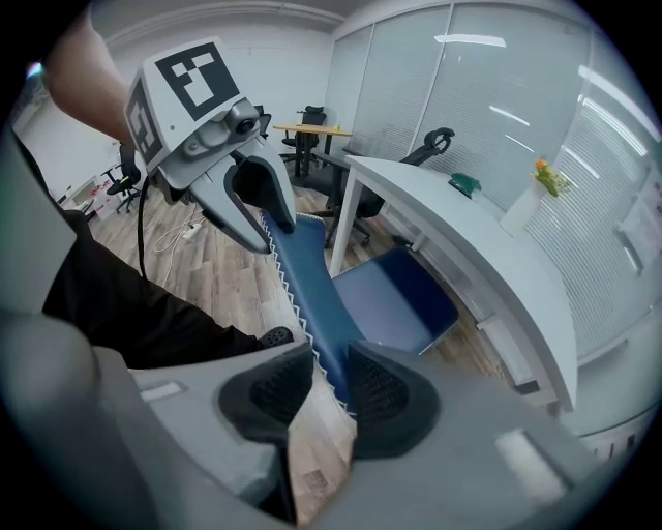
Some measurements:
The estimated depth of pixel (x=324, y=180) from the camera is 103.4 cm.
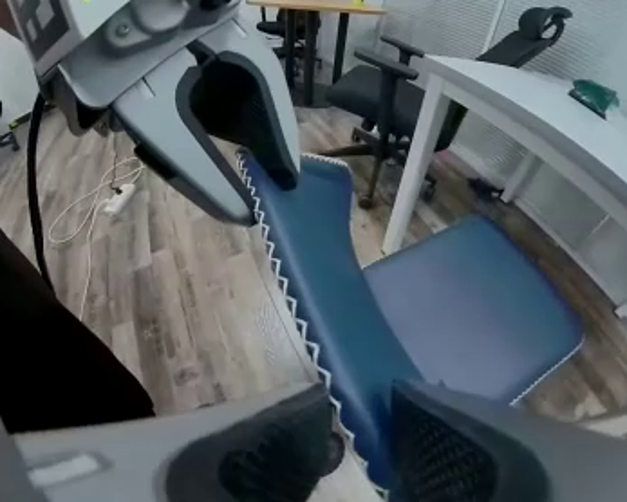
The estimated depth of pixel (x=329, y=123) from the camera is 182.2 cm.
